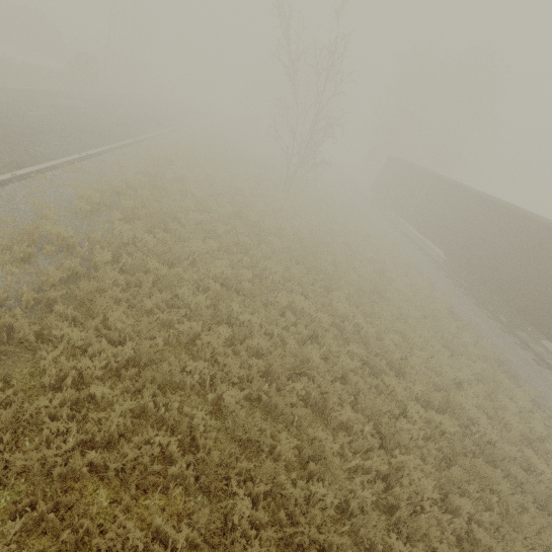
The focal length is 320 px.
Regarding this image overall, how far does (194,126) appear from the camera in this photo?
111 ft

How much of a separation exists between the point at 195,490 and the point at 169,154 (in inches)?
682

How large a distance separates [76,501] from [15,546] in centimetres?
93

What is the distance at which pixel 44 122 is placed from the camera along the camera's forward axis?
47.4ft

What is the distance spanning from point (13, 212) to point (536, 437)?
15.5 meters

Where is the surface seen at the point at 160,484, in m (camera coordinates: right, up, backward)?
(-1.71, -3.07, -4.70)

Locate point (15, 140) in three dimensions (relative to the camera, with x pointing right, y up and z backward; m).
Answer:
(-9.73, 5.07, -11.49)

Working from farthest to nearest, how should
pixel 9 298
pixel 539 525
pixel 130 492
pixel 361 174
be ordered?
pixel 361 174 > pixel 539 525 > pixel 9 298 > pixel 130 492

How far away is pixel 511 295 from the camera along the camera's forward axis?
50.0ft

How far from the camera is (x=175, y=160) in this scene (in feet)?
59.8

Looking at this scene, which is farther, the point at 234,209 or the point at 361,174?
the point at 361,174

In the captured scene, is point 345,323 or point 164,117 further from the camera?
point 164,117

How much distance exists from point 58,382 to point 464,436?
379 inches

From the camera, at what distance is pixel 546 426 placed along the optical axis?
415 inches

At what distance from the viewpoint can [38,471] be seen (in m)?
4.17

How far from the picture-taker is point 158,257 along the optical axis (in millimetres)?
9234

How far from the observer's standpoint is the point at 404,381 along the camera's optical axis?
9.82 meters

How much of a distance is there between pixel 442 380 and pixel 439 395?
992mm

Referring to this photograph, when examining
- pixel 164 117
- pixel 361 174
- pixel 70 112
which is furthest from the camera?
pixel 361 174

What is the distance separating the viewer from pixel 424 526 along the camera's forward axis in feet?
17.9

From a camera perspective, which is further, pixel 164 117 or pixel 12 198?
pixel 164 117

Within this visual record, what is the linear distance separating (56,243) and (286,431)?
23.0ft
